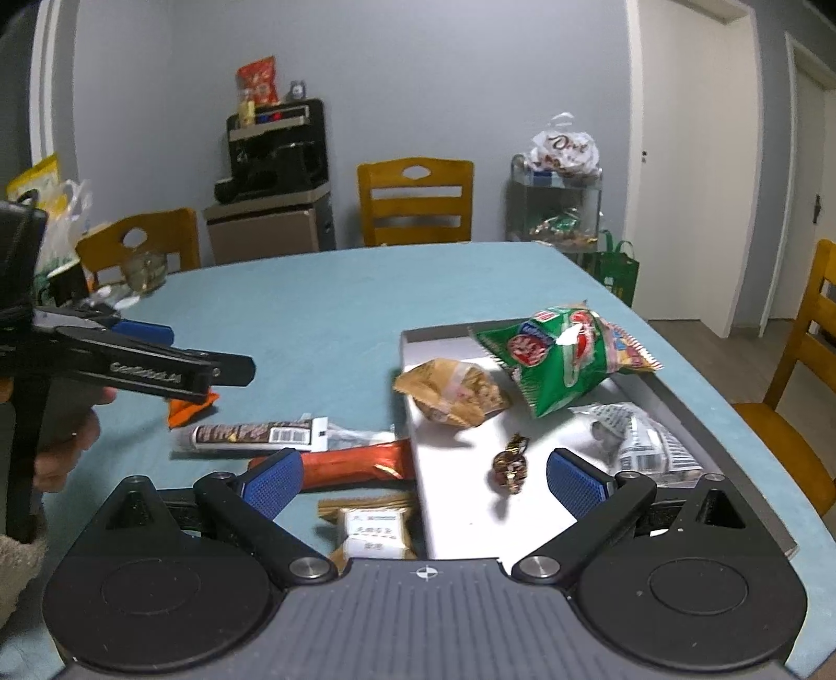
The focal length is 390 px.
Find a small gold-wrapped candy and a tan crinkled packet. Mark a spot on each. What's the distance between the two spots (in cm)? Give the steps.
Small gold-wrapped candy: at (510, 466), depth ≈ 23.0 cm
Tan crinkled packet: at (452, 393), depth ≈ 25.8 cm
Gap across the image ≈ 5.6 cm
Depth gap = 25.8 - 23.0 = 2.8 cm
Total distance = √(gap across the image² + depth gap²) = √(5.6² + 2.8²) = 6.3 cm
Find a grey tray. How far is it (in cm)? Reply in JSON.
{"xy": [674, 403], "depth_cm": 24.1}
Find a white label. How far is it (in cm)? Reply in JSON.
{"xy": [374, 529], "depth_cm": 17.9}
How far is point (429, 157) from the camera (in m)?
1.401
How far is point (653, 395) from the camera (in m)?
0.266
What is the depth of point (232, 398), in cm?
32.8
